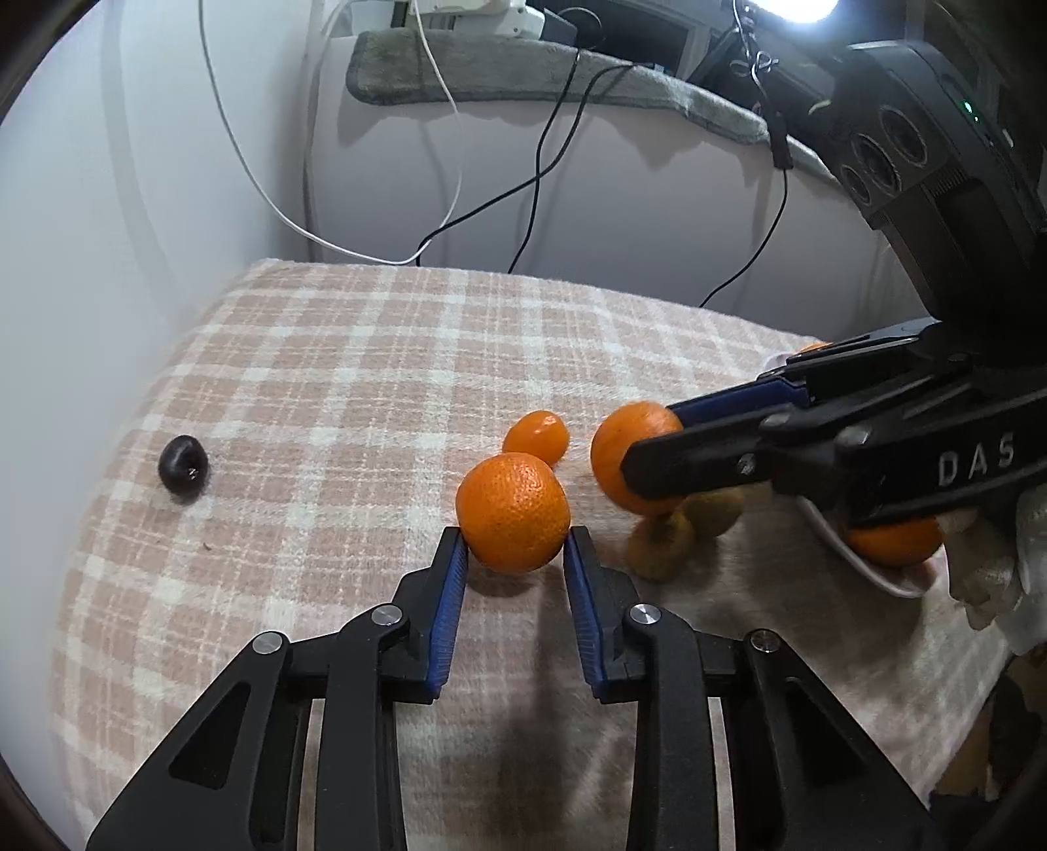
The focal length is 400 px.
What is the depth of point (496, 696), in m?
0.106
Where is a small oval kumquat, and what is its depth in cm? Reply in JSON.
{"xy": [537, 436], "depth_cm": 15.7}
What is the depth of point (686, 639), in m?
0.068
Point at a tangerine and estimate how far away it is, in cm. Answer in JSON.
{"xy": [514, 514], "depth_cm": 10.6}
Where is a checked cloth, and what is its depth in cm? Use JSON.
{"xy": [367, 367], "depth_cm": 19.0}
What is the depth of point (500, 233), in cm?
39.8
